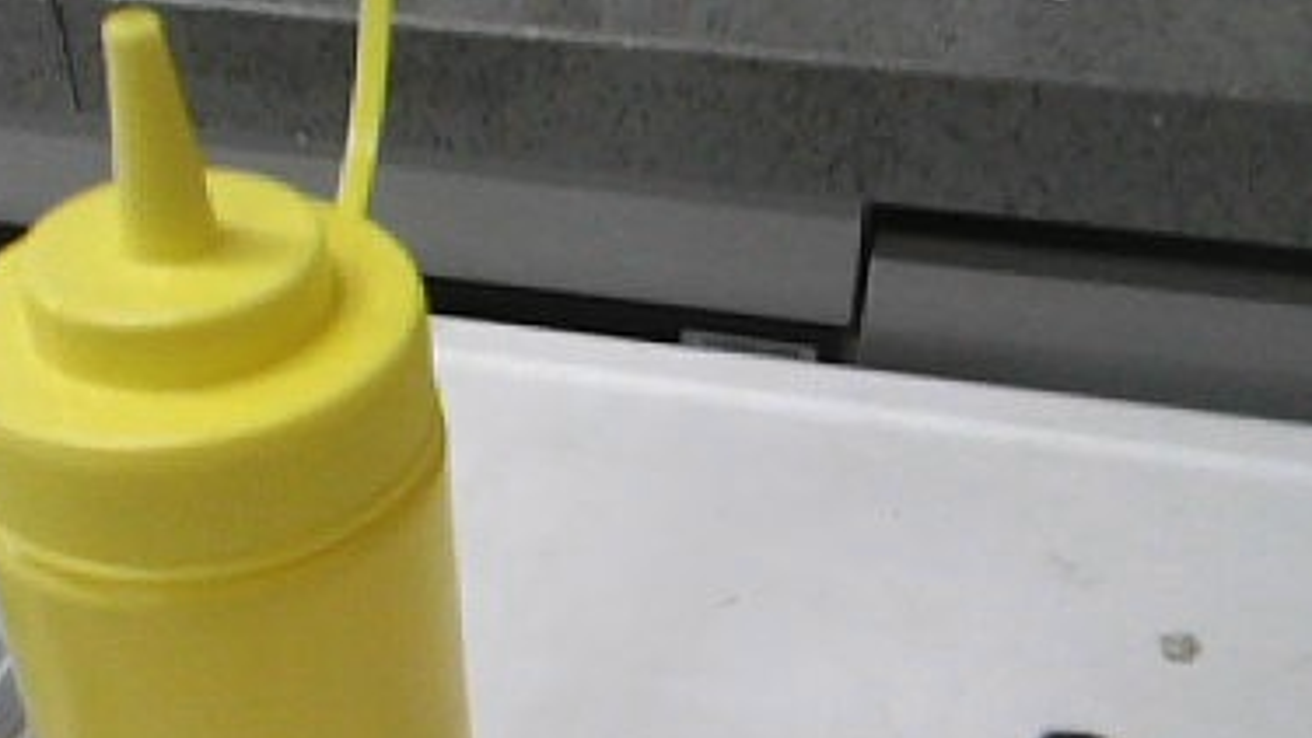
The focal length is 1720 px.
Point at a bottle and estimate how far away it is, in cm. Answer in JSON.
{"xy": [187, 372], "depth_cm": 19.7}
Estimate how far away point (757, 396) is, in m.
0.467
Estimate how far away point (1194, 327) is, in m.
0.451
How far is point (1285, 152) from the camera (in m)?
0.399
